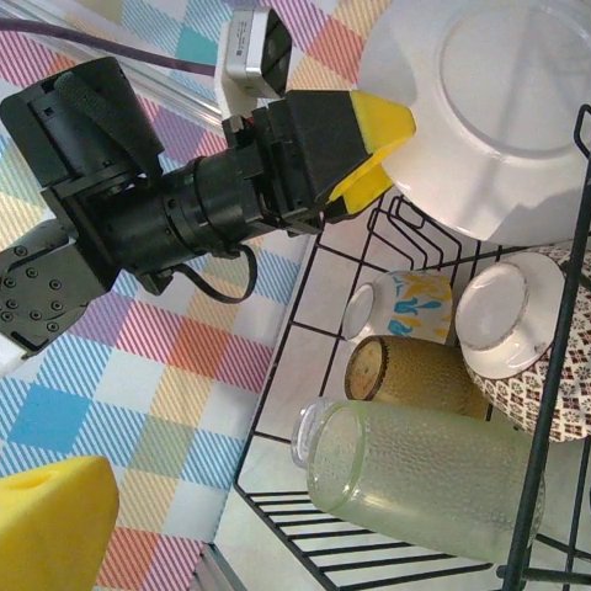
If the camera's near clipping plane were pushed steadily outward, which of the pale-green cup at [451, 480] or the patterned cup at [404, 305] would get clipped first?
the pale-green cup
Raising the minimum range of a depth filter until one of the pale-green cup at [451, 480] or the patterned cup at [404, 305] is dropped, which goes first?
the pale-green cup
If the robot turned its wrist camera as little as possible so that the patterned cup at [404, 305] ended up dead centre, would it turn right or left?
right
If the next step is grabbing the amber cup at [432, 376], which way, left or right in the camera image, should the gripper head?
right
